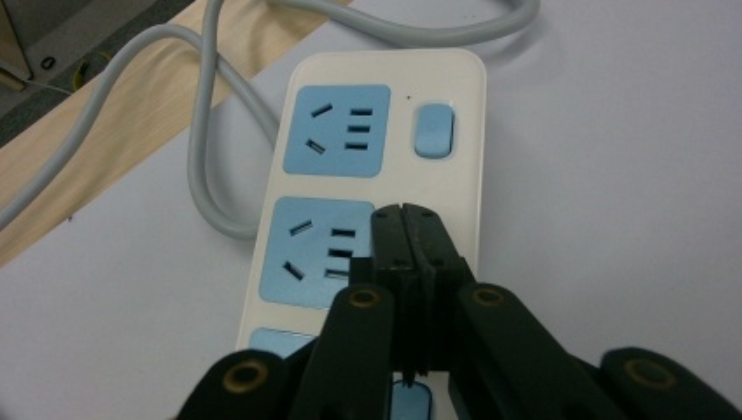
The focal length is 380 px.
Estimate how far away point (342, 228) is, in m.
0.119
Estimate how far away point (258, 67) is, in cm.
21.0
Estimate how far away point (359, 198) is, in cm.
12.1
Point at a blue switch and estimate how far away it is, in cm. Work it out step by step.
Position in the image: (433, 130)
Endpoints: (415, 129), (452, 132)
Apparent size = √((452 − 415)² + (132 − 129)²) = 37 px
True size ≈ 1.2 cm
Depth = focal length × true size / apparent size = 380 × 1.2 / 37 = 12.3 cm
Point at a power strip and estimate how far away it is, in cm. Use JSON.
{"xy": [454, 184], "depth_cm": 11.6}
